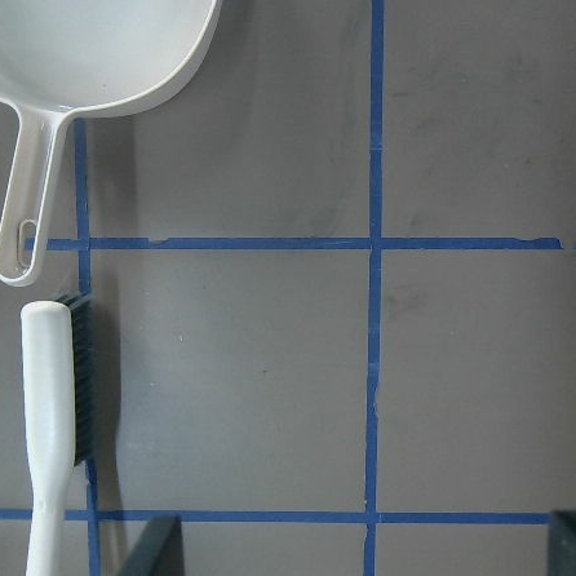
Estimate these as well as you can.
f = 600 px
The camera depth at the dustpan handle is 449 mm.
A gripper closing on the dustpan handle needs an opening of about 36 mm.
The estimate for the length of the dustpan handle is 130 mm.
